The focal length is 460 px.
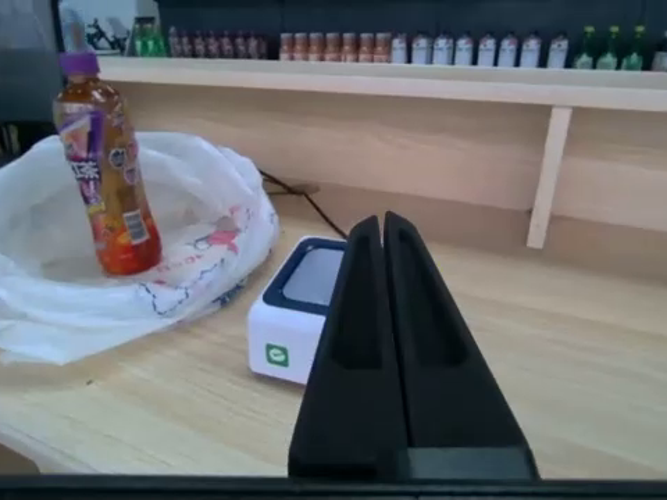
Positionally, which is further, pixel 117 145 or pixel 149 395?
pixel 117 145

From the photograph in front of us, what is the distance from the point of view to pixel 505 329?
408 millimetres

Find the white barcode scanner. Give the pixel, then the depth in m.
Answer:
(299, 309), 0.341 m

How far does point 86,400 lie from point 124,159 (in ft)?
0.770

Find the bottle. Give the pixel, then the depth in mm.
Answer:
[106,165], 451 mm

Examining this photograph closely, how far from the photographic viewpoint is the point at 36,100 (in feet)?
2.412

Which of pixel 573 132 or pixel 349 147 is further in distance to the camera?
pixel 349 147

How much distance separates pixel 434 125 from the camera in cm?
61.9

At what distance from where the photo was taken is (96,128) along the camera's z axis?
43.2 cm

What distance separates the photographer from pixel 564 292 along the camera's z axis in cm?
45.3

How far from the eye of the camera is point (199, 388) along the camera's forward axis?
0.359 m

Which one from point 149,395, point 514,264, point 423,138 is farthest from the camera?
point 423,138

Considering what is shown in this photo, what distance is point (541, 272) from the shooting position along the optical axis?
48.5 cm

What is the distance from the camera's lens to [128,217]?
0.485 metres

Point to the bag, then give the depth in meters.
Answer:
[3,278], 0.416 meters

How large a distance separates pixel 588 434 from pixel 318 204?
1.505 feet

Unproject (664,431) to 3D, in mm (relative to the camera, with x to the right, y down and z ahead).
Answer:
(232, 127, 305)

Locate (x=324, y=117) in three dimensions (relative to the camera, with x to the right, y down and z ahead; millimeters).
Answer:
(-12, -200, 685)

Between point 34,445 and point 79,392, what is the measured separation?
0.151ft

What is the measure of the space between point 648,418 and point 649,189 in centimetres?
32.7
